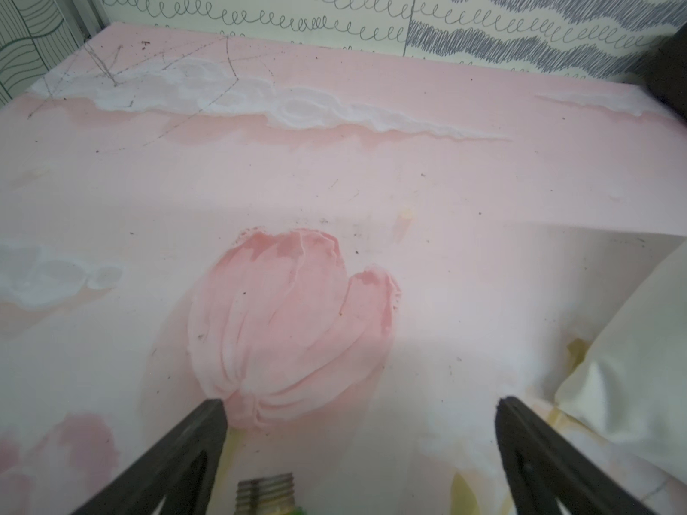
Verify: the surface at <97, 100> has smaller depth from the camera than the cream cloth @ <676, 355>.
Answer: No
